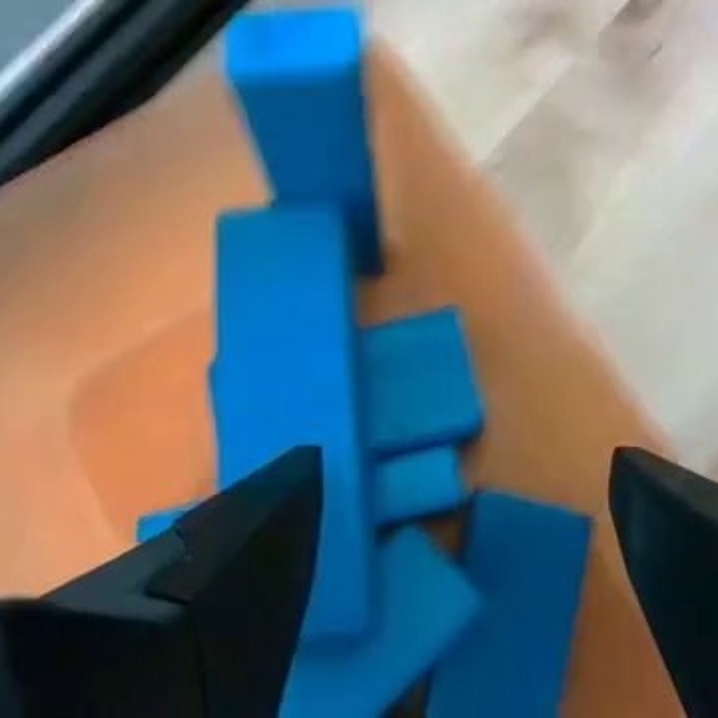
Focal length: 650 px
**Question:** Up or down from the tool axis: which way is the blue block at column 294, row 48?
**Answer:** up

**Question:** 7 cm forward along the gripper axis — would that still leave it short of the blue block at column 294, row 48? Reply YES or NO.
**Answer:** NO

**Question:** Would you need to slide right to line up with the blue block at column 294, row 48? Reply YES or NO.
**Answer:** NO

